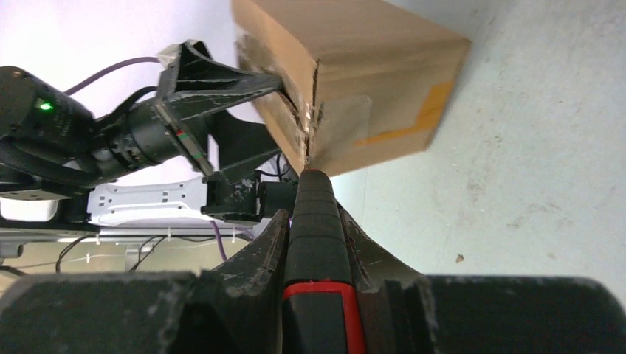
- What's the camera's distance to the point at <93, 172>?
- It's 0.273 meters away.
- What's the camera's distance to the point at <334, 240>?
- It's 0.098 meters away.
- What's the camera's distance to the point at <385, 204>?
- It's 0.325 meters away.
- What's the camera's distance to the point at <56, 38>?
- It's 0.591 meters away.
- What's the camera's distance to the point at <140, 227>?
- It's 0.774 meters away.
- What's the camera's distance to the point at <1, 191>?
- It's 0.266 meters away.
